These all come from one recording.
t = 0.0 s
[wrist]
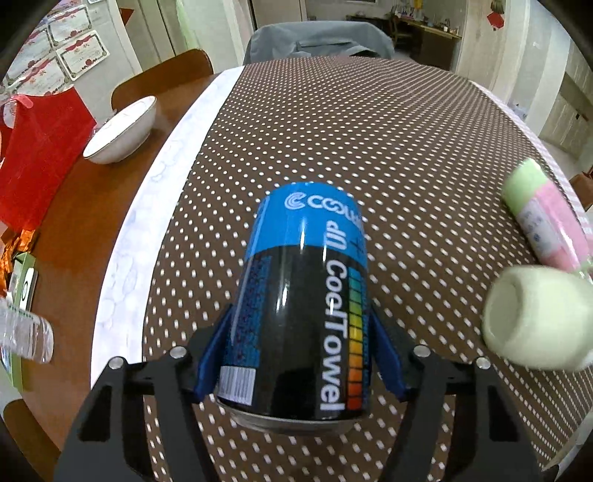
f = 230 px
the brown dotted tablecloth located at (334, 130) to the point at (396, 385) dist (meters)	0.25
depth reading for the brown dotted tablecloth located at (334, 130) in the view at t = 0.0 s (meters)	0.23
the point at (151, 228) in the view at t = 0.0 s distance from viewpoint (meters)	0.19
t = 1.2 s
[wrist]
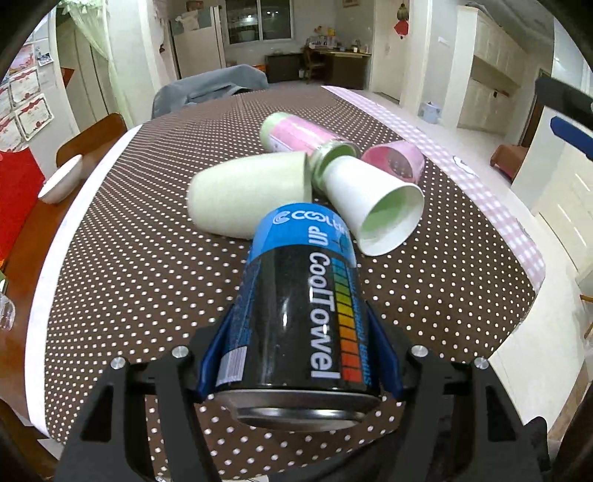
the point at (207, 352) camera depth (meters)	0.07
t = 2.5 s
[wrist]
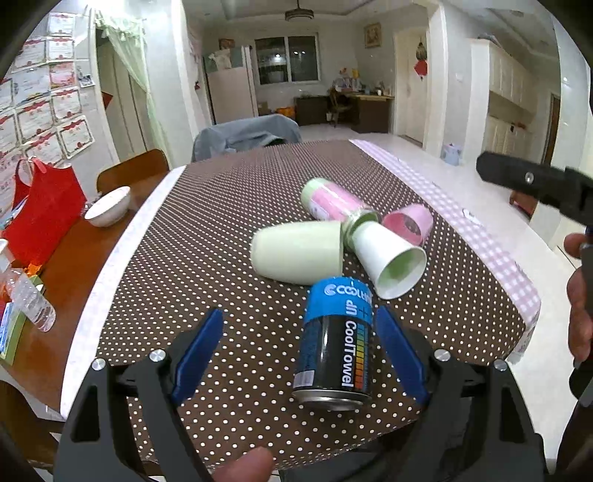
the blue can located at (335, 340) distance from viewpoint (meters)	0.16
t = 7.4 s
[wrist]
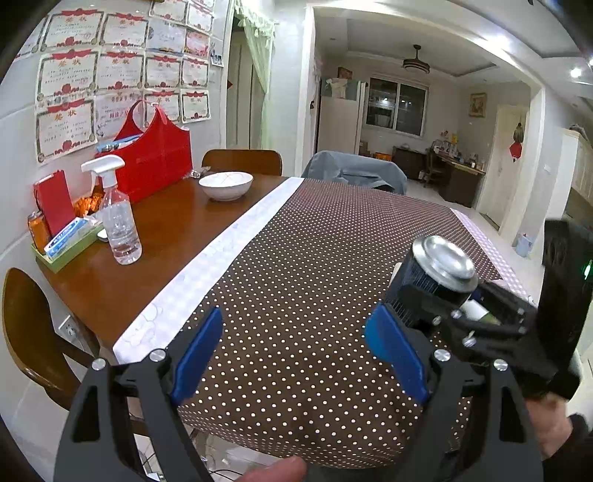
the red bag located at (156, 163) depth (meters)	0.68
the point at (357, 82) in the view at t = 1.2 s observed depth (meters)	3.08
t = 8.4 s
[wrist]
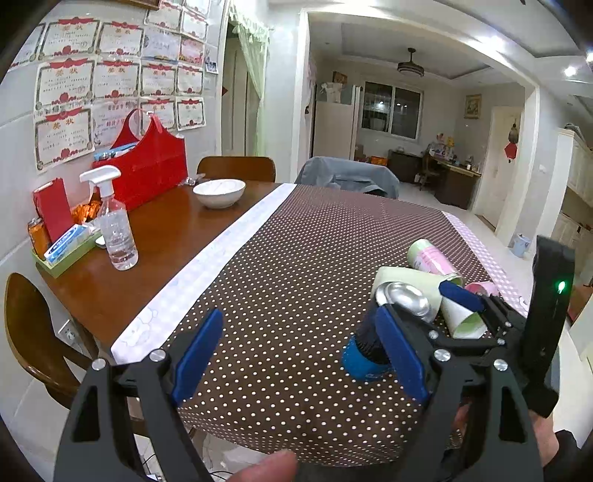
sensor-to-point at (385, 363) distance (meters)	0.21
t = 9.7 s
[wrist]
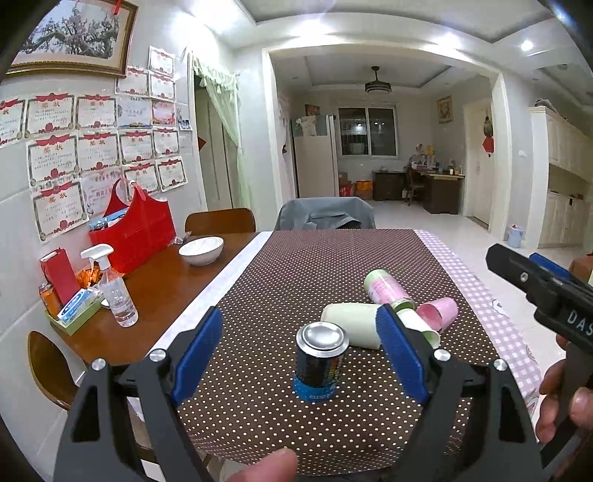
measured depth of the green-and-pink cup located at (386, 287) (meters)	0.42
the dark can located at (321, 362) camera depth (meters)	0.24
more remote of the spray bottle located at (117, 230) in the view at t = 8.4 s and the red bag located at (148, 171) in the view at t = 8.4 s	red bag
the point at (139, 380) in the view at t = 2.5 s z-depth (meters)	0.05
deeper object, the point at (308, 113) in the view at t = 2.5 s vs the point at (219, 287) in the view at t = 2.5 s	point at (308, 113) in the view at t = 2.5 s
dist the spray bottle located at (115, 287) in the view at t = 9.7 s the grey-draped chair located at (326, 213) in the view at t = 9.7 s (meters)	1.00
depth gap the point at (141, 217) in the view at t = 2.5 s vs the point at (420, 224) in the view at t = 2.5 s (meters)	0.19
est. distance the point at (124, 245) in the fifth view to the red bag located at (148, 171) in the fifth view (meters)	0.46
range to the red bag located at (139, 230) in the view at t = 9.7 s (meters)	0.78
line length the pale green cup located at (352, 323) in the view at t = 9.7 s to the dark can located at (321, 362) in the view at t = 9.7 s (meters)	0.13
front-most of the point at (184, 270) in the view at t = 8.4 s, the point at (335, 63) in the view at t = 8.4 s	point at (184, 270) in the view at t = 8.4 s
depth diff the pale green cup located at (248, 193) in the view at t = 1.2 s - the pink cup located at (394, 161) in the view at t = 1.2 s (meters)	-0.05
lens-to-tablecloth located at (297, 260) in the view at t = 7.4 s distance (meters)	0.41
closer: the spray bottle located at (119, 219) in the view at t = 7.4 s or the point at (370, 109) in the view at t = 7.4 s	spray bottle located at (119, 219) in the view at t = 7.4 s
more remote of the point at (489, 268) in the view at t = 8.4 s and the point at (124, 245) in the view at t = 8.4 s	point at (489, 268) in the view at t = 8.4 s
